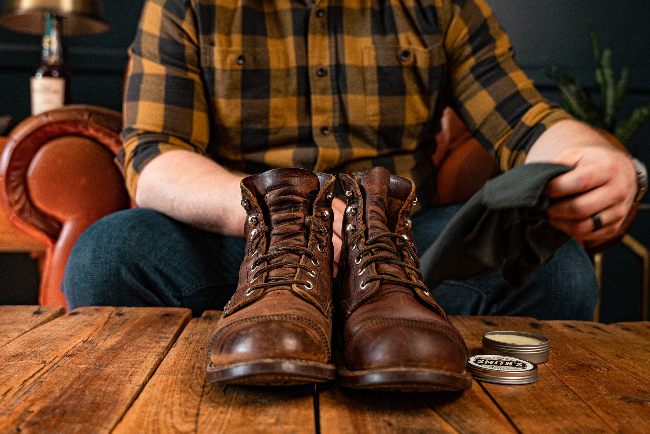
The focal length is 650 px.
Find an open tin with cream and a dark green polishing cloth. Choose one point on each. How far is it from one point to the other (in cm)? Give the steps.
Open tin with cream: at (517, 345), depth ≈ 63.5 cm
Dark green polishing cloth: at (499, 230), depth ≈ 76.4 cm
Gap in the image plane ≈ 11.1 cm
Depth gap = 76.4 - 63.5 = 12.9 cm
Total distance = √(gap in the image plane² + depth gap²) = √(11.1² + 12.9²) = 17.0 cm
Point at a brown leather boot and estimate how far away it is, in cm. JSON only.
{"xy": [391, 296], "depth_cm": 61.1}
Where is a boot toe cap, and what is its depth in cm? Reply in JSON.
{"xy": [405, 346], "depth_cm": 53.8}
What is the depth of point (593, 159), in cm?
71.0
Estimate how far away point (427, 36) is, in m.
1.09
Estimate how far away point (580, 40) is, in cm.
206.4
